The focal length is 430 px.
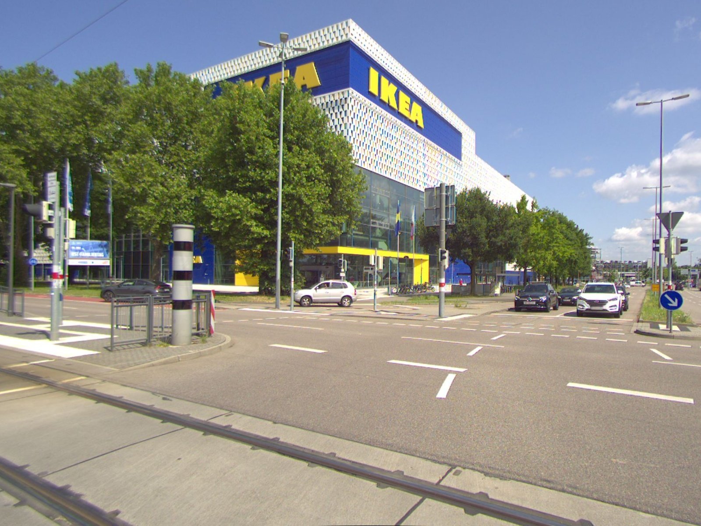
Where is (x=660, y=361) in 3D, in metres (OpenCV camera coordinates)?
(5.79, 1.77, 7.74)

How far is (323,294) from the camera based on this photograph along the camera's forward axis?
2802cm

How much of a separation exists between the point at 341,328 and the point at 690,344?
8.99 metres

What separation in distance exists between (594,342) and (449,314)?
959 cm

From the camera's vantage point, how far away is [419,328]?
13106 millimetres

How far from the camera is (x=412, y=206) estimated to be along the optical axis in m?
52.1

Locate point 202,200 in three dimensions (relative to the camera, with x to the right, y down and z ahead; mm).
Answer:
(-10874, -4404, 32443)

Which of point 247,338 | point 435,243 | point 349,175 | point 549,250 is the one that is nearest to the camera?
point 247,338

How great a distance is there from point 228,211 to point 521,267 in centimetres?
4963

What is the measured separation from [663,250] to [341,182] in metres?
25.6

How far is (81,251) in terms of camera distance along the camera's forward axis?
129 feet

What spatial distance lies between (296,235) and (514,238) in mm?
21523

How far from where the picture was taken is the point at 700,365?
7.40 metres

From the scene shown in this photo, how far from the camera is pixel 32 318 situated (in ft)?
47.6

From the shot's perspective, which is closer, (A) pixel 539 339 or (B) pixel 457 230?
(A) pixel 539 339

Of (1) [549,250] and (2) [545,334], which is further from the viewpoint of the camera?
(1) [549,250]

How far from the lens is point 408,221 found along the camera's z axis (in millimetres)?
51958

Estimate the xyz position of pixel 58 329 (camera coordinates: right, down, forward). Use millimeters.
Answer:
(-7425, 1631, 11453)

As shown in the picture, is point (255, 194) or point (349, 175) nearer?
point (255, 194)

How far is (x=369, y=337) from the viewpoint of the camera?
11002 mm

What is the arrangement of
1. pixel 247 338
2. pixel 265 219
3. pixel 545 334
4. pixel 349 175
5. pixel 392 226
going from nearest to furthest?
pixel 247 338 → pixel 545 334 → pixel 265 219 → pixel 349 175 → pixel 392 226

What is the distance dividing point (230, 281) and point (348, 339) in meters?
56.6

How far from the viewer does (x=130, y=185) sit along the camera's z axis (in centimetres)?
3623
